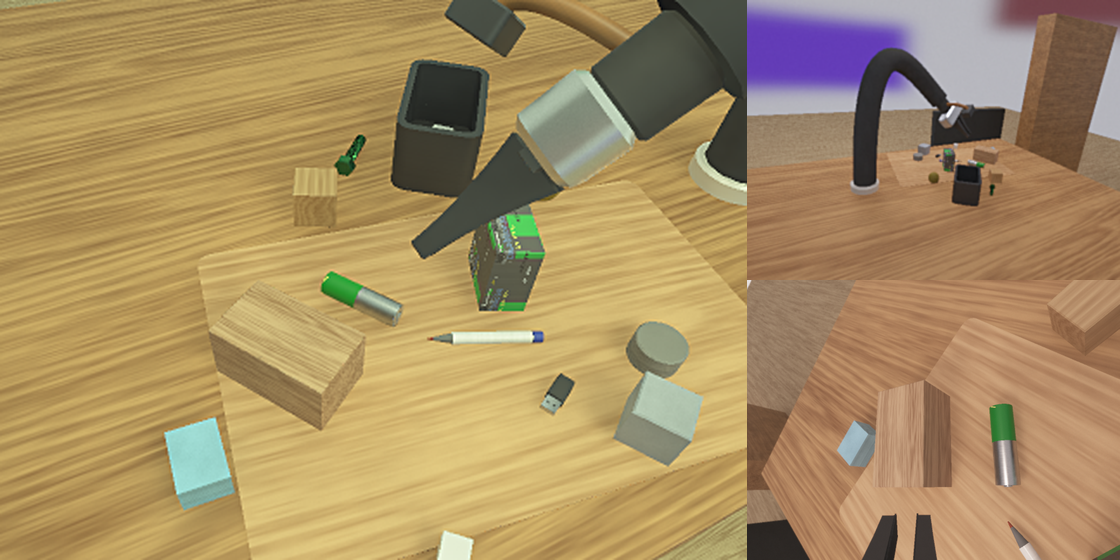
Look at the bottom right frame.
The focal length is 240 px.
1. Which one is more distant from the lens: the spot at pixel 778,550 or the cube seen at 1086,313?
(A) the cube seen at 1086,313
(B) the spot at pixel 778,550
B
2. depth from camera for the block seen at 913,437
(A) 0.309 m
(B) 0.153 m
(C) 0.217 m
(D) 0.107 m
C
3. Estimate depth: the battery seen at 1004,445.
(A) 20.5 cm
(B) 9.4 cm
A
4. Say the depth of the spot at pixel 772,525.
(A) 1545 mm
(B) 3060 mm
A
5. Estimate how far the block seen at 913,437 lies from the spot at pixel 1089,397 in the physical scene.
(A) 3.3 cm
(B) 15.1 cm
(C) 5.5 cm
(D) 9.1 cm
B
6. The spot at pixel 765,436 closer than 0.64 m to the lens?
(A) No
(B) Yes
A
